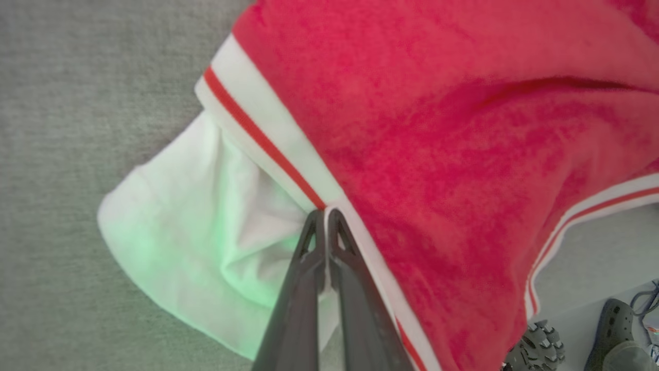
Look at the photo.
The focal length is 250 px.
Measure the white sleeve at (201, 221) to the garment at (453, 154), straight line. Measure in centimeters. 10.7 cm.
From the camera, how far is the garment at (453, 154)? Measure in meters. 0.113 m.
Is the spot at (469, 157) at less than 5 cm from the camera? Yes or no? No.
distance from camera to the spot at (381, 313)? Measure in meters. 0.060 m.
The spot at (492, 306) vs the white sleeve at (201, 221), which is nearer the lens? The white sleeve at (201, 221).
